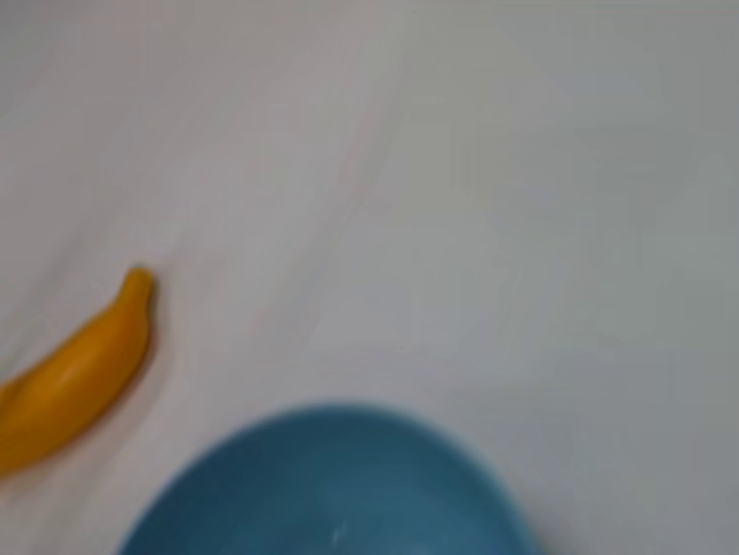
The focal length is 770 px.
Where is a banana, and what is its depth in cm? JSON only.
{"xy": [71, 377], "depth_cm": 35.1}
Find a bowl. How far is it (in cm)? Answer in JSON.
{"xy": [327, 485], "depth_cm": 27.6}
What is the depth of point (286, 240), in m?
0.397
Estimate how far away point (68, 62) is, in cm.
58.1
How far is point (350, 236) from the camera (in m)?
0.383
